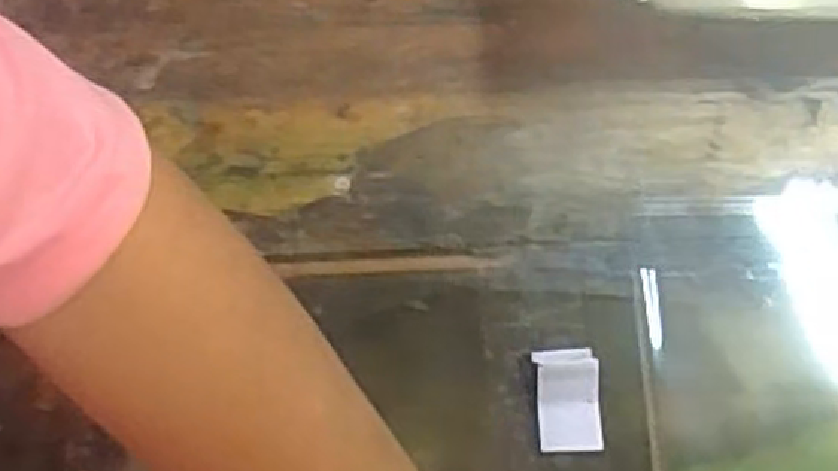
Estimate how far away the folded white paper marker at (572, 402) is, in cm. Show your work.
Edges: (564, 348), (572, 456)
Physical size across the view ≈ 4.6 cm
Size in pixels = sqrt((572 - 564)^2 + (456 - 348)^2) = 108 px
Focal length ≈ 1010 px
Distance = focal length * physical size / size in pixels = 1010 * 4.6 / 108 = 43.0 cm
